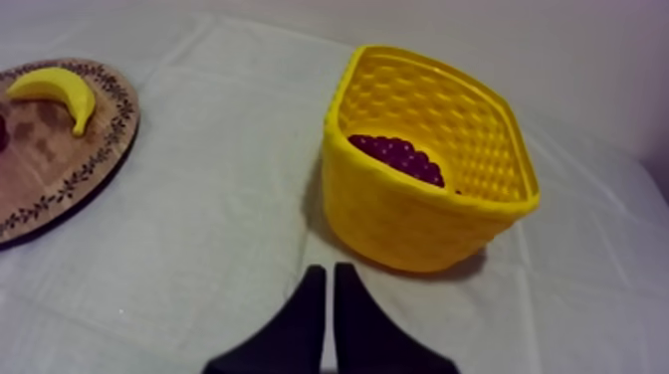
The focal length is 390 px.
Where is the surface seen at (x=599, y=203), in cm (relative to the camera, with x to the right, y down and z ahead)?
(38.7, 2.3, 49.8)

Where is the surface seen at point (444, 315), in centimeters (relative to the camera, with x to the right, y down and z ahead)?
(8.3, 10.7, 30.4)

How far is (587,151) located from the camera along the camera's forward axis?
60.7 centimetres

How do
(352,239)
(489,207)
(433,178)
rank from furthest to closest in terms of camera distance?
(433,178) → (352,239) → (489,207)

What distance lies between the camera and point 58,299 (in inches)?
8.68

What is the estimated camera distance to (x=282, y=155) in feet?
1.29

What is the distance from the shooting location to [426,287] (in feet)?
1.05

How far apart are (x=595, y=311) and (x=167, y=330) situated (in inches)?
16.34

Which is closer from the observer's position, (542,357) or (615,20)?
(542,357)

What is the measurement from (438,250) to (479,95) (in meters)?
0.20

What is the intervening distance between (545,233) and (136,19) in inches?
26.73

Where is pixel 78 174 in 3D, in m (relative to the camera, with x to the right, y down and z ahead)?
(-0.243, -0.013, 0.291)

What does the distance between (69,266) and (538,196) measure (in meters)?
0.37

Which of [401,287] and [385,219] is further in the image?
[401,287]

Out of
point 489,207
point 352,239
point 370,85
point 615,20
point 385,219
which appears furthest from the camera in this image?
point 615,20

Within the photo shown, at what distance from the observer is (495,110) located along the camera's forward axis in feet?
1.29

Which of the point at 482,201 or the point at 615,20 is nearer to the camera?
the point at 482,201

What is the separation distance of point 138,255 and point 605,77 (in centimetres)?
76.9

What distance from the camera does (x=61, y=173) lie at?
0.29 meters

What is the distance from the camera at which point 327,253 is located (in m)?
0.32

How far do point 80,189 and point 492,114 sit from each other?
0.42m

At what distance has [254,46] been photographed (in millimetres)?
540

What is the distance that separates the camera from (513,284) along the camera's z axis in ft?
1.14
